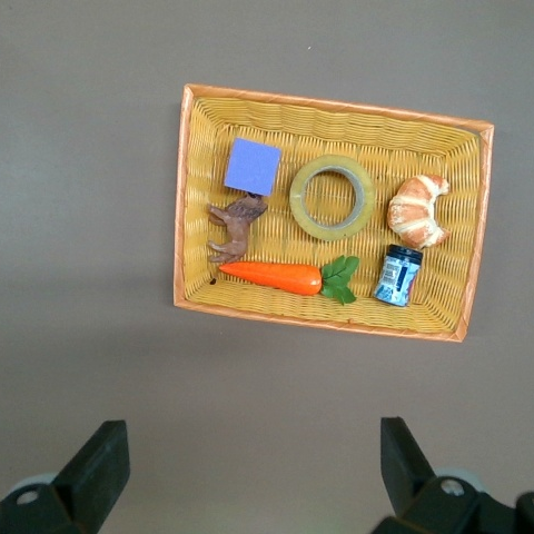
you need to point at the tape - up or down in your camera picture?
Up, in its own frame.
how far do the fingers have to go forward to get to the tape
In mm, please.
Close to 413 millimetres.
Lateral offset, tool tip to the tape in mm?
I'd say 93 millimetres right.
